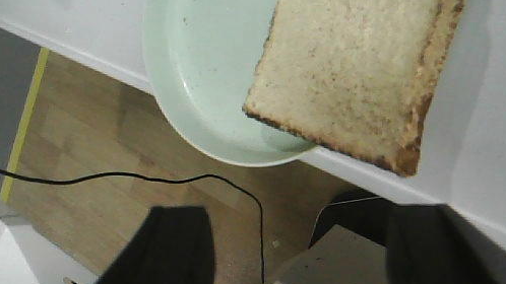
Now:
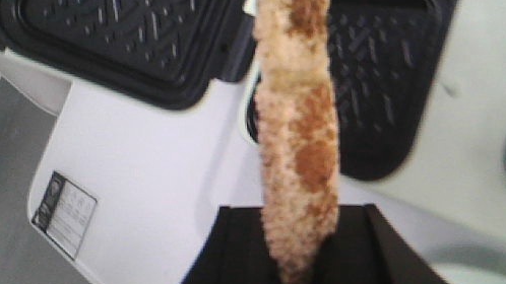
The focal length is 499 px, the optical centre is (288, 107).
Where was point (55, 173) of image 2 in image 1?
out of view
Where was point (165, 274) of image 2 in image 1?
out of view
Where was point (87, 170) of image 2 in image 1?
out of view
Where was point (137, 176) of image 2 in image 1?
out of view
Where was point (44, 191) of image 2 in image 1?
out of view
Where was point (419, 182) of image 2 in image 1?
out of view
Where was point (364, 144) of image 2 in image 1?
out of view
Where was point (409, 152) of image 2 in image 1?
out of view
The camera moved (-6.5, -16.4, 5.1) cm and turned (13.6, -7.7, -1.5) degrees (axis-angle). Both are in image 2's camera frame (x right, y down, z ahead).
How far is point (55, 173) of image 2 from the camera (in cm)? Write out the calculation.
Same point in image 1: out of view, so can't triangulate
Depth ≈ 65.7 cm
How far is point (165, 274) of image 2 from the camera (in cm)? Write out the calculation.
Same point in image 1: out of view, so can't triangulate
Depth ≈ 46.0 cm
